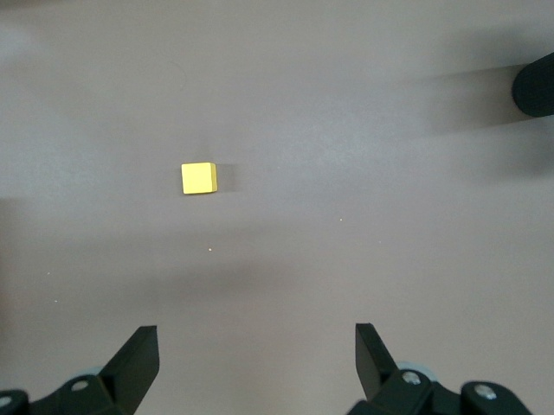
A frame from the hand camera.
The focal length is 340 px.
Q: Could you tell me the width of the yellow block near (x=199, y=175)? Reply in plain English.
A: The yellow block near (x=199, y=175) is roughly 5.5 centimetres across.
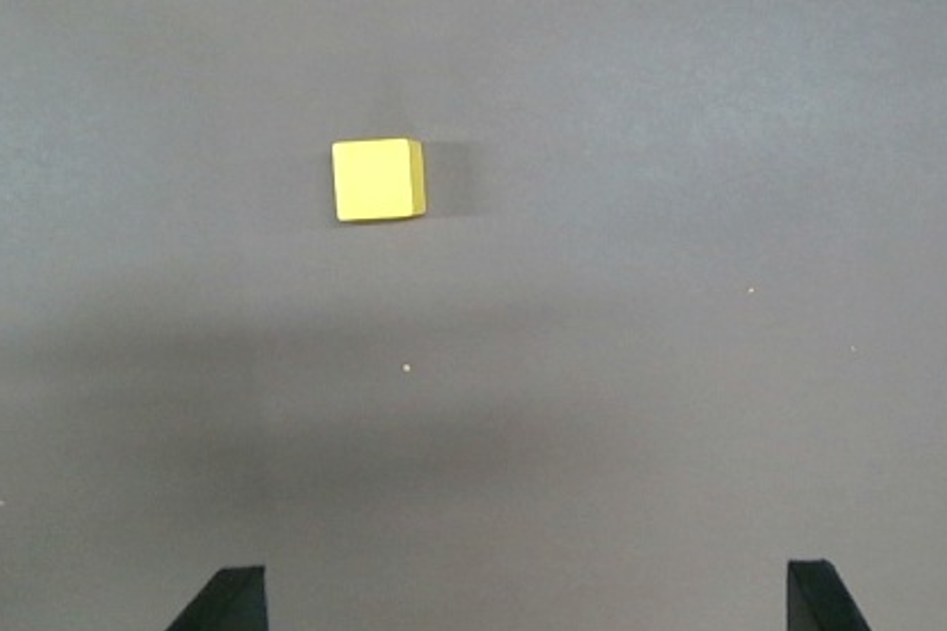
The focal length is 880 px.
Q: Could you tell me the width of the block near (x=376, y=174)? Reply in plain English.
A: The block near (x=376, y=174) is roughly 5.6 centimetres across.
